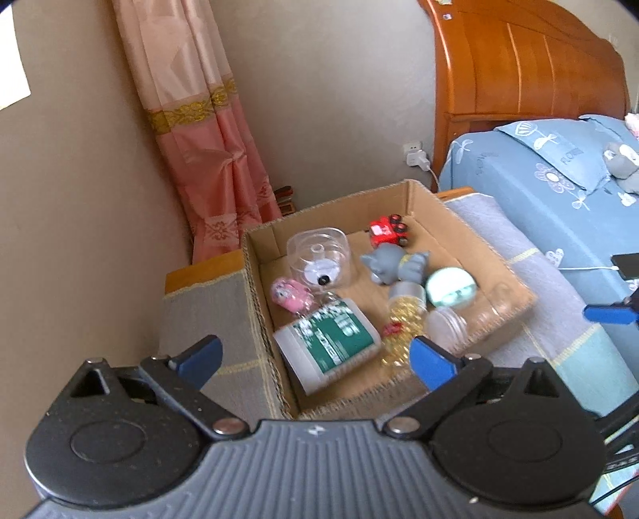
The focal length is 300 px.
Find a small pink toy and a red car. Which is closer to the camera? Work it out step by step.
Small pink toy: at (289, 293), depth ~ 32.1 cm
Red car: at (387, 230), depth ~ 37.1 cm
Compare the depths: 32.1 < 37.1
Closer: small pink toy
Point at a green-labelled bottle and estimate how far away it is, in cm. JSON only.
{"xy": [329, 343], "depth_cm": 25.6}
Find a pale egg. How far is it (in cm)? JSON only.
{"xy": [451, 288], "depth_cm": 29.8}
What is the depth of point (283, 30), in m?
0.71
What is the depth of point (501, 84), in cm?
77.7
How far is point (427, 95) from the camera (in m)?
0.96
